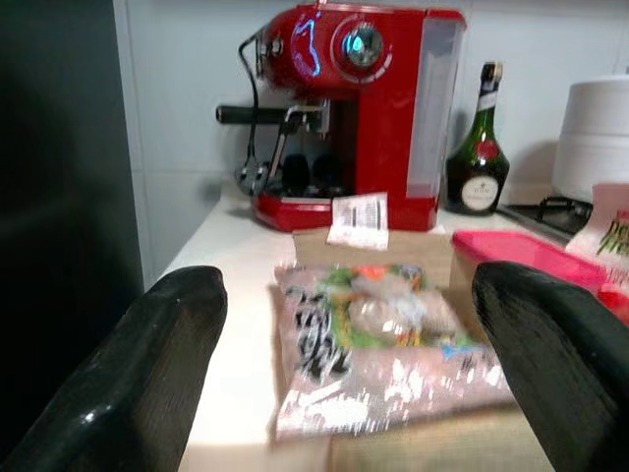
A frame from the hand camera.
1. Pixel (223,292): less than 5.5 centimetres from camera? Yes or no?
no
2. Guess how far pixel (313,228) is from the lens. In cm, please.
51.8 centimetres
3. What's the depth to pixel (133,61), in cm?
63.2 centimetres
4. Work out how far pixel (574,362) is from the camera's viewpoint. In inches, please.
2.5 inches
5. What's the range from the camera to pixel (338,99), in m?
0.509 metres
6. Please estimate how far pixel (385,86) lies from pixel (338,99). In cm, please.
6.2 centimetres
